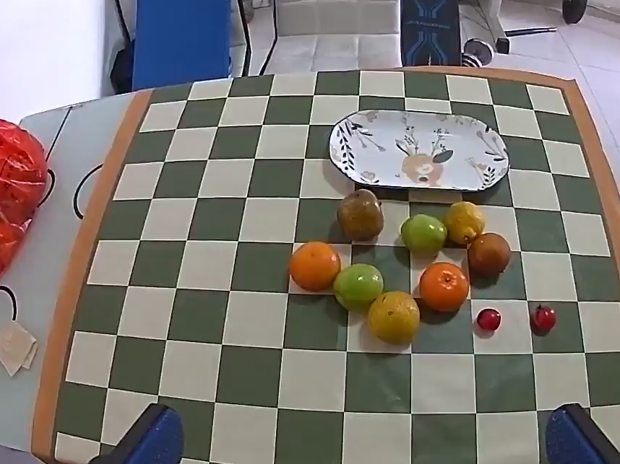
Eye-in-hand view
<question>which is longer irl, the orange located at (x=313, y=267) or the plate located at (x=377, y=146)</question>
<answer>the plate</answer>
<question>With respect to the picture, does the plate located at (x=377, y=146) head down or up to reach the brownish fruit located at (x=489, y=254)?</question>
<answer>down</answer>
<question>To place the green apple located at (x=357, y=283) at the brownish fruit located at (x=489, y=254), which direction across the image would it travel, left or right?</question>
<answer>right</answer>
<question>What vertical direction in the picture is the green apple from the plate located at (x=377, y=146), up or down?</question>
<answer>down</answer>
